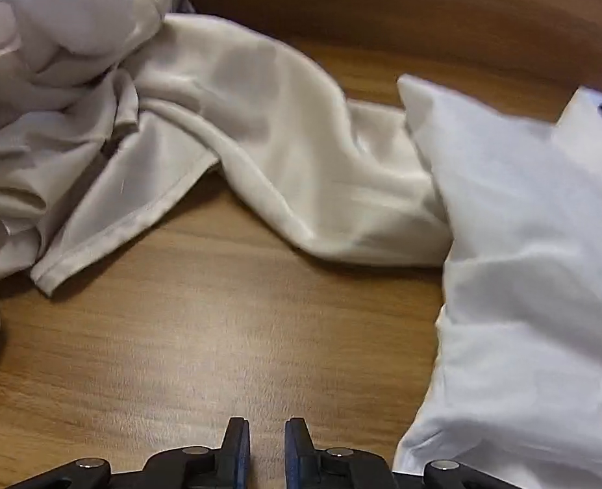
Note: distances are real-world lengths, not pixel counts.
The distance of pixel (247, 114) from pixel (64, 144) is about 116 mm.
The depth of pixel (64, 144) is 227 mm.
Pixel (31, 426) has a depth from the camera of 165 mm.
The camera is separated from pixel (465, 16) by 397 mm.
The camera's distance to pixel (160, 378) comes out to 186 mm.
Looking through the camera, pixel (182, 256) is about 234 mm away.
Measured in 3D, the distance from pixel (160, 378) to pixel (31, 426) is 59 mm.
Comparing pixel (247, 114) with pixel (5, 462), the nearer to the camera is pixel (5, 462).
